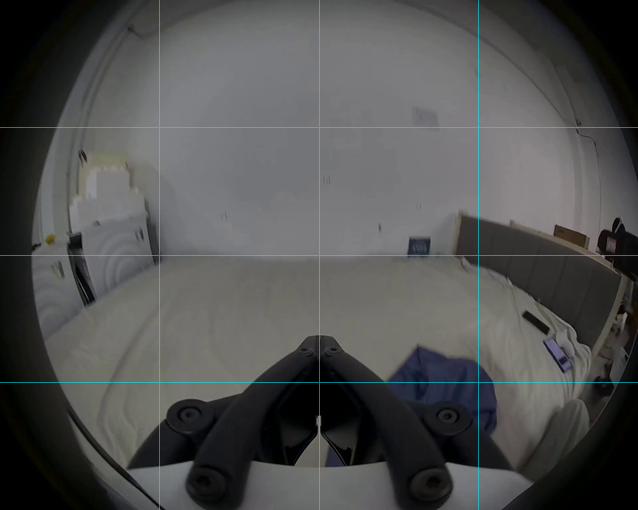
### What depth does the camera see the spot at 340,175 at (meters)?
1.027 m

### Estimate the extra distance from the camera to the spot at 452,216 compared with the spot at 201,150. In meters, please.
0.188 m

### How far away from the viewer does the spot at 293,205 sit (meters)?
1.067 m

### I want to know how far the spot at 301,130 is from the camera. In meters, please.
0.933 m

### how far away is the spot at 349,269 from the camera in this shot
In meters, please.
0.913 m

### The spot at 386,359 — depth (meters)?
0.380 m

